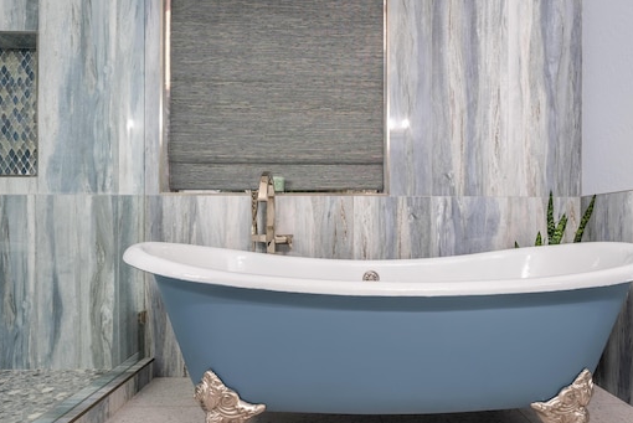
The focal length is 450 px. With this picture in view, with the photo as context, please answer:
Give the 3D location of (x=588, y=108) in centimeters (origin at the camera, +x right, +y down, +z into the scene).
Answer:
(116, -44, 190)

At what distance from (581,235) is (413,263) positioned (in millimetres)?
714

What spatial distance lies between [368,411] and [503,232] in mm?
1112

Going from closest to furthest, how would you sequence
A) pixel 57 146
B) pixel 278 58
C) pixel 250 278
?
pixel 250 278 → pixel 57 146 → pixel 278 58

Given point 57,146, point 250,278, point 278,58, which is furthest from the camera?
point 278,58

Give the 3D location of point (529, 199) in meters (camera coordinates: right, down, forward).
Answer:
(0.93, -0.05, 1.96)

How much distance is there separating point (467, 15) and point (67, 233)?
6.00 feet

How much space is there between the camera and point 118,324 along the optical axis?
1756 millimetres

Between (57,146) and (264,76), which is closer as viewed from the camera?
(57,146)

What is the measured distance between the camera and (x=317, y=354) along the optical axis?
3.64 feet

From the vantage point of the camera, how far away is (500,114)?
1.97 m

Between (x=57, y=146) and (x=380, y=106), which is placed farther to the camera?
(x=380, y=106)

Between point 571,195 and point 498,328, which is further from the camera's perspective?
point 571,195

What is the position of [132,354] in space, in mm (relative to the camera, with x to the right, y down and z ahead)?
(-732, 569, 1821)

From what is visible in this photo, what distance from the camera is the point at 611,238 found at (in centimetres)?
170

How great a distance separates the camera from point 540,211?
196 cm

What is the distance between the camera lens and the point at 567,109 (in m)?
1.96

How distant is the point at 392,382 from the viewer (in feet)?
3.69

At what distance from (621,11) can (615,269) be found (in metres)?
1.17

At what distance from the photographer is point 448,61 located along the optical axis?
1972 mm

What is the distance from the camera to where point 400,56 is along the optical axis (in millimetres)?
1970

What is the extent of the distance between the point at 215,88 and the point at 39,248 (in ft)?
3.02

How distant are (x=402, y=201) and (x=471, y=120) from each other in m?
0.47
